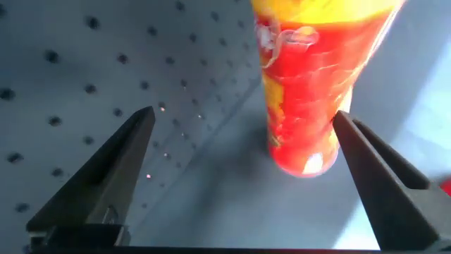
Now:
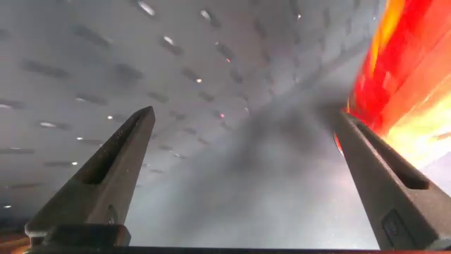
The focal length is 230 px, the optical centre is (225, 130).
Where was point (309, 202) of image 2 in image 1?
[265, 205]
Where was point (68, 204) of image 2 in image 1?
on the gripper
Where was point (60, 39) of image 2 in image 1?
[23, 131]
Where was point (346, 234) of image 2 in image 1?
[300, 219]
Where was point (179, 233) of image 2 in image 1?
out of view
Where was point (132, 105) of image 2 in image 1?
hidden
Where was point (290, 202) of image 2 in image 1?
[251, 210]
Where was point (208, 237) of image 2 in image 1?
out of view
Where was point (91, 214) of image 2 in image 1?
on the gripper
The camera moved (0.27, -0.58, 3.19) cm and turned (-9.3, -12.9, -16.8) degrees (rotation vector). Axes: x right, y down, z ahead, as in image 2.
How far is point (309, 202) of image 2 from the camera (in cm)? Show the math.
Match in image 1: (265, 205)
Lens distortion: small
Without the rotation = (265, 205) rotated by (9.3, 12.9, 16.8) degrees = (299, 185)
Parallax in y = 185 - 202 = -17 px
Pixels from centre = 185 - 130 = 55 px
Depth = (focal length * move down - pixels from centre * move ahead) / parallax = (230 * (-0.58) - 55 * 3.19) / (-17) = (-133.4 - 175.45) / (-17) = -308.85 / (-17) = 18.2 cm
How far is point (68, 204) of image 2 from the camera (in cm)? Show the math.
Match in image 1: it moves with the camera, so can't triangulate
Depth ≈ 7.2 cm
